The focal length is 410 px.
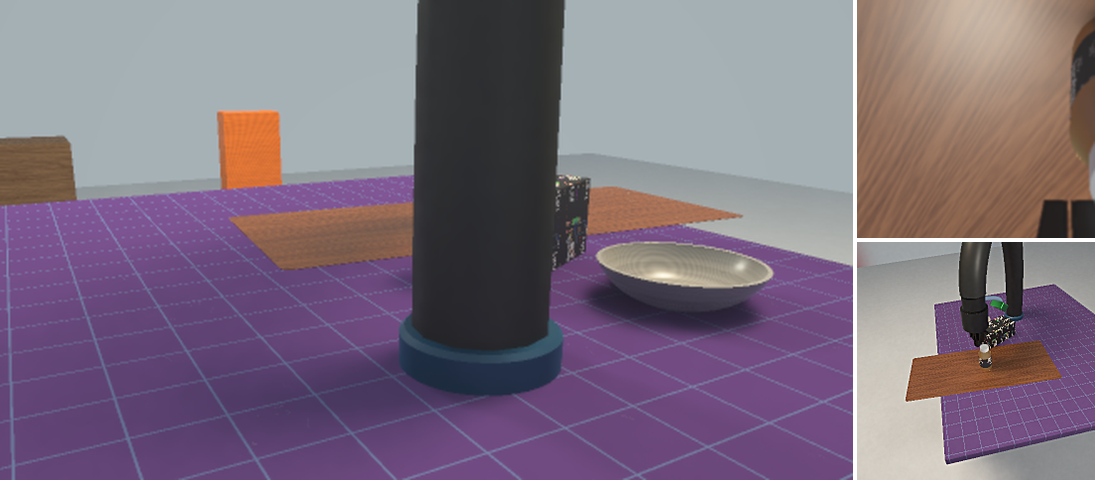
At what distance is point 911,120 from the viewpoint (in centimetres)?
24.3

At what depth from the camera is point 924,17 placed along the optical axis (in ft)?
0.685

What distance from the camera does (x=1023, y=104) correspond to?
0.731 ft

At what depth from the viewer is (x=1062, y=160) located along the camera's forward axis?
0.780 ft
